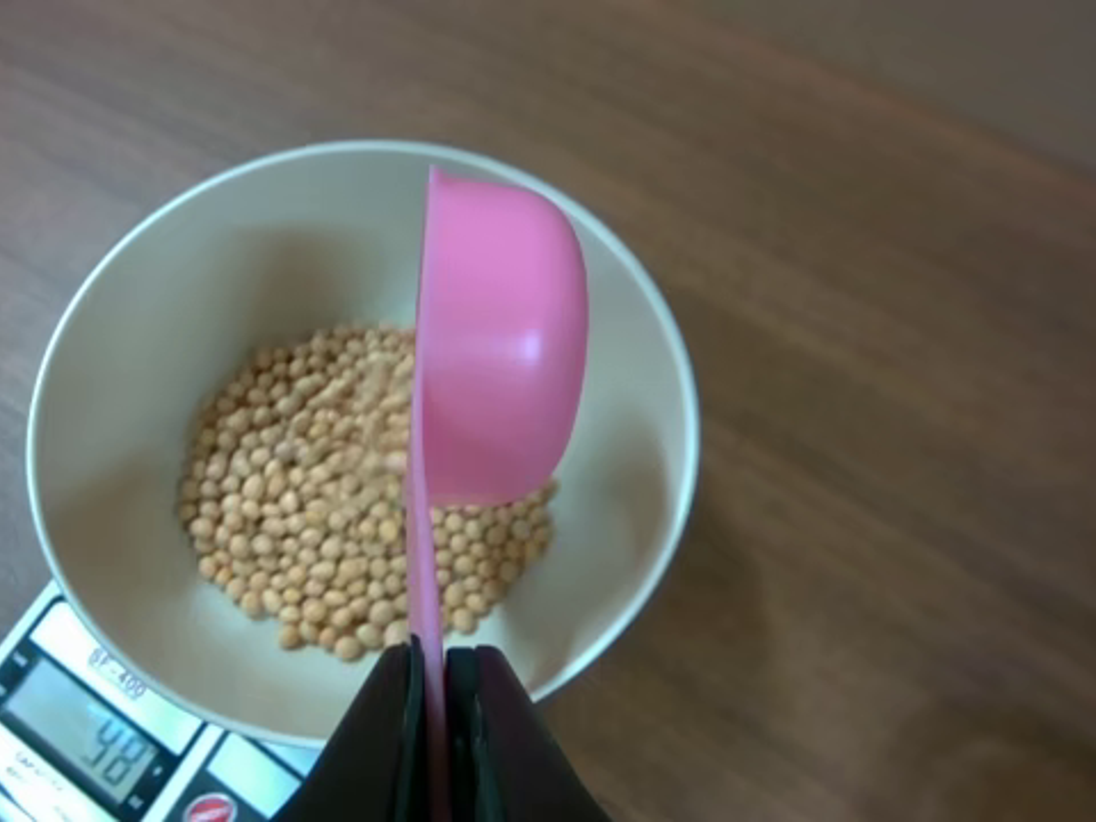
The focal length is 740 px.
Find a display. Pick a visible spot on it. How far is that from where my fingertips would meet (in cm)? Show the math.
Where the fingertips would meet: at (442, 681), depth ≈ 9.5 cm
Display: at (53, 706), depth ≈ 23.2 cm
Ahead = object depth - fingertip depth = 23.2 - 9.5 = 13.7 cm
Right of the fingertips ≈ -12.3 cm
Down from the fingertips ≈ 5.9 cm
Total distance = √(ahead² + right² + down²) = √(13.7² + (-12.3)² + 5.9²) = 19.3 cm
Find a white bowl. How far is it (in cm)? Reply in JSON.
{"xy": [277, 254], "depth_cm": 24.1}
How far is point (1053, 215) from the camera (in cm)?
35.2
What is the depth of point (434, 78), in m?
0.383
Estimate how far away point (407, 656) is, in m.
0.086
